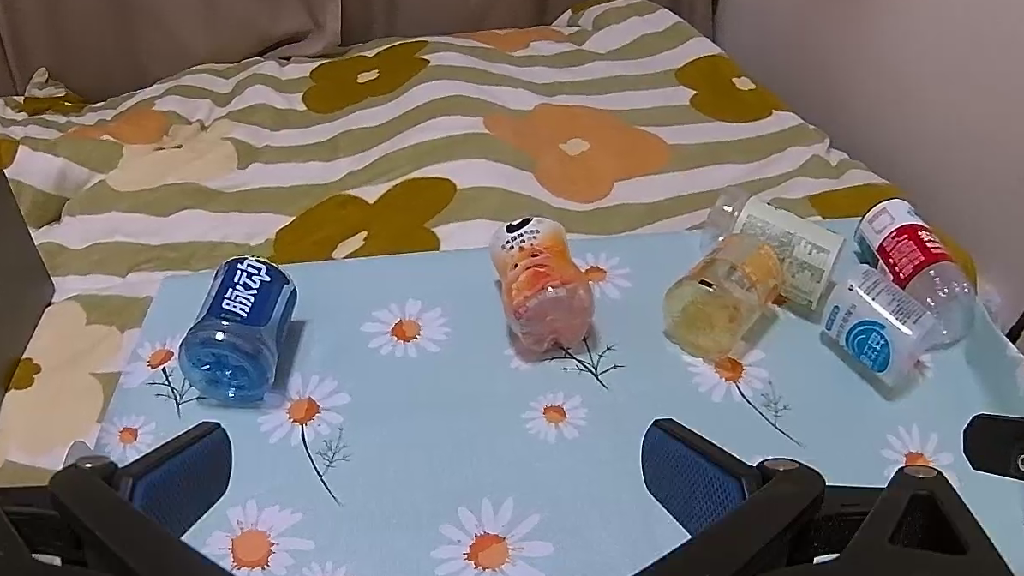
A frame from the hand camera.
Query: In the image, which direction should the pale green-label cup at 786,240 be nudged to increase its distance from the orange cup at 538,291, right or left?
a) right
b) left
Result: a
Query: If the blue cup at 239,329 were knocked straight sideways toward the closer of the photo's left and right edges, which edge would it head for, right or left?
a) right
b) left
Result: b
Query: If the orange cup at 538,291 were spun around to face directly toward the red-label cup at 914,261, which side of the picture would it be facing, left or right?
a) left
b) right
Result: b
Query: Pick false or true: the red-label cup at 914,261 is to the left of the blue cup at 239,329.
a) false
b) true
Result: a
